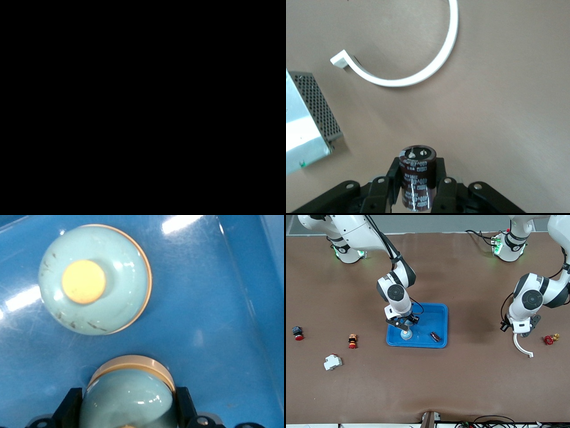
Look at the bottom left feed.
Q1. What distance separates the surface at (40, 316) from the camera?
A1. The surface at (40, 316) sits about 0.160 meters away.

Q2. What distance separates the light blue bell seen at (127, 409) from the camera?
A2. The light blue bell seen at (127, 409) sits about 0.127 meters away.

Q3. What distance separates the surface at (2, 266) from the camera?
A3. The surface at (2, 266) sits about 0.154 meters away.

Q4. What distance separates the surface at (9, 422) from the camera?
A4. The surface at (9, 422) sits about 0.177 meters away.

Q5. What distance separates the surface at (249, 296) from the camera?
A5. The surface at (249, 296) sits about 0.151 meters away.

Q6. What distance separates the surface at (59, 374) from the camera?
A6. The surface at (59, 374) sits about 0.168 meters away.

